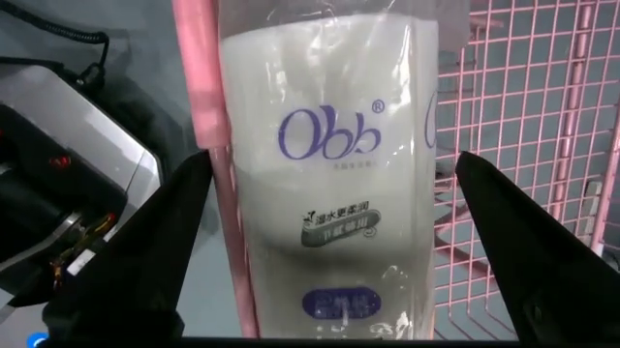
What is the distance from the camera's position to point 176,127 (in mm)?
720

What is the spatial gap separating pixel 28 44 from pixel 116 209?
363 mm

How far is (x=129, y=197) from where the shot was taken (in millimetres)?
565

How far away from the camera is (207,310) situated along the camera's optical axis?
0.923 meters

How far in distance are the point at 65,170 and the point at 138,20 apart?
0.328m

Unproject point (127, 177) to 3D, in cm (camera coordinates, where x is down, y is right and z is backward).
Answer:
(0.4, -31.6, -55.1)

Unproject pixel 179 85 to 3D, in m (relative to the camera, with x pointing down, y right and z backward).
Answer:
(-0.196, -0.283, -0.695)

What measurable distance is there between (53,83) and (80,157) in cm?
12.1

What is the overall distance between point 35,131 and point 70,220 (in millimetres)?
194

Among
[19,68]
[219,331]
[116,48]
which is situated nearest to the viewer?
[19,68]

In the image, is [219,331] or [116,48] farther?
[219,331]

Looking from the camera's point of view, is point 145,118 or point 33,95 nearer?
point 33,95

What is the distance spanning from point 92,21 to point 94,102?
23.3cm

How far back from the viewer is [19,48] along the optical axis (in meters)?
0.603

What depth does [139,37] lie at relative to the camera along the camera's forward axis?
648 mm

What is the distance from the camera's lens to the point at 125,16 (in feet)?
2.072

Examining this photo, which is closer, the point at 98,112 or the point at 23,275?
the point at 98,112

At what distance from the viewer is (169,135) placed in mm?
722

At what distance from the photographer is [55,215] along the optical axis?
614 millimetres

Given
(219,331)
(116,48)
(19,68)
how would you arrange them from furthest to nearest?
(219,331)
(116,48)
(19,68)

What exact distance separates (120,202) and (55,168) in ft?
0.379

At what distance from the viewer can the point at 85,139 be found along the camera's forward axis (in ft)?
1.723

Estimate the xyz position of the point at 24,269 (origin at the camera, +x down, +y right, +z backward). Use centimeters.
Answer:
(20.7, -62.4, -69.6)
